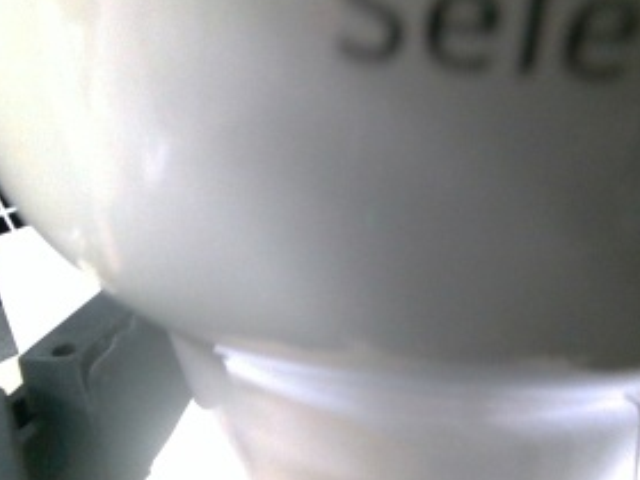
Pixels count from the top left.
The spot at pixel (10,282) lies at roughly 27.3 cm from the camera.
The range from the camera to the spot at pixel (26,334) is 23.9 cm.
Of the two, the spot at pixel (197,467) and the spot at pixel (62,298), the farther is the spot at pixel (62,298).
